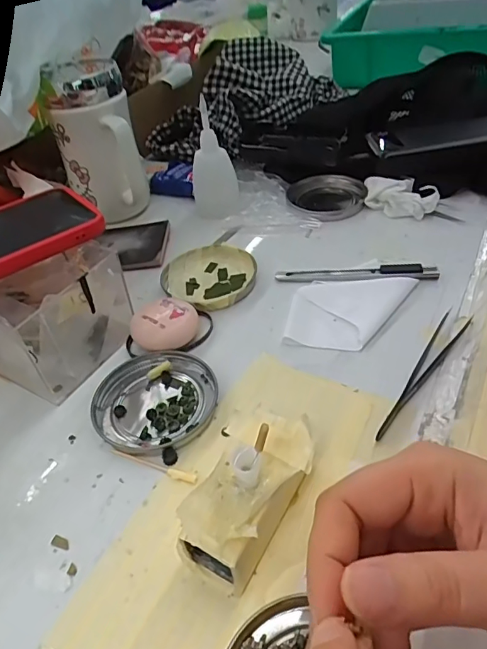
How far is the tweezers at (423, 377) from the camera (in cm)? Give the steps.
Opposite edges: (472, 317), (376, 441)
Real span across the line of sight ≈ 10.1 cm
Apparent span = √((472 - 376)² + (441 - 317)²) = 157 px
Focal length ≈ 480 px
Depth = focal length × real span / apparent span = 480 × 10.1 / 157 = 30.9 cm
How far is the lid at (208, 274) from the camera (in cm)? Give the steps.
Opposite edges: (160, 278), (255, 278)
Real span across the line of sight ≈ 8.0 cm
Apparent span = 255 - 160 = 95 px
Depth = focal length × real span / apparent span = 480 × 8.0 / 95 = 40.4 cm
